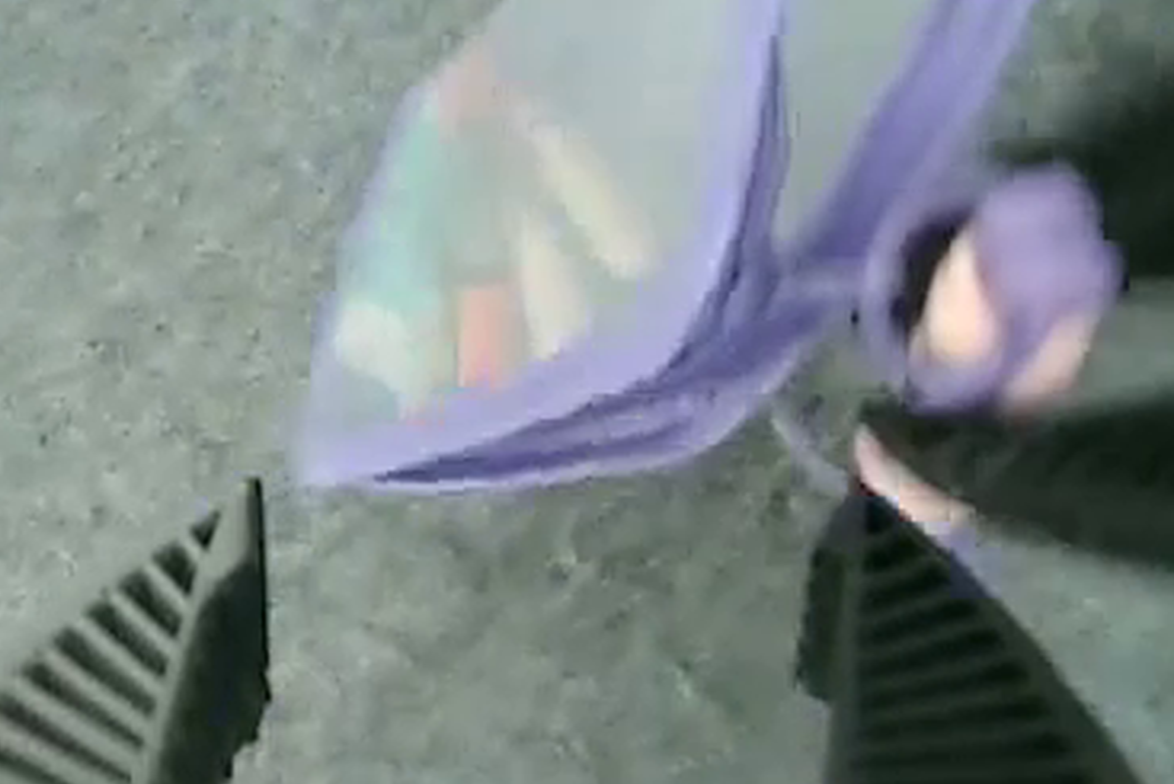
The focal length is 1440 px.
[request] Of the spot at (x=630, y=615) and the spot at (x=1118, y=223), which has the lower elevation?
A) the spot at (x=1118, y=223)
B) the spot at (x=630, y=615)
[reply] B
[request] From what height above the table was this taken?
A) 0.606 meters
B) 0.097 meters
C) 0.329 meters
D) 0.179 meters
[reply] C
